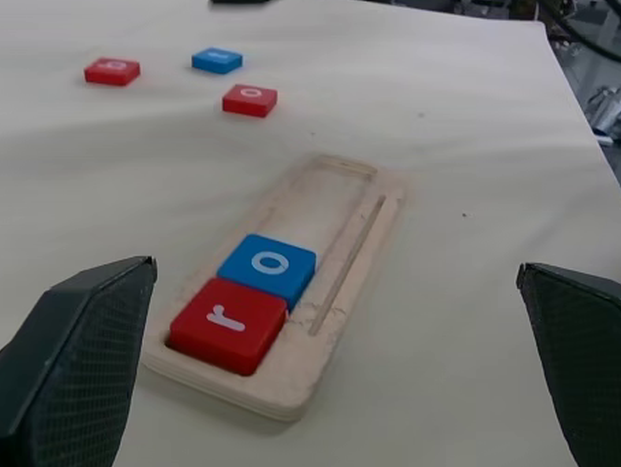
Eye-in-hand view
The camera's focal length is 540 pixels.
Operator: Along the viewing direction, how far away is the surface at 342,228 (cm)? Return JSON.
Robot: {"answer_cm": 22.6}
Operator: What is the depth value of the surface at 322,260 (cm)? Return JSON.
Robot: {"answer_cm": 20.3}
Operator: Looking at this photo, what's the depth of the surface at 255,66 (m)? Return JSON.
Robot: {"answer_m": 0.424}
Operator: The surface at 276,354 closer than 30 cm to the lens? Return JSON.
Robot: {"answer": true}
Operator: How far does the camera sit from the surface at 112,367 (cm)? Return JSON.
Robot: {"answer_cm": 7.8}
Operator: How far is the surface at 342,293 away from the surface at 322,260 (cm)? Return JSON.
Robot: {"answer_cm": 2.0}
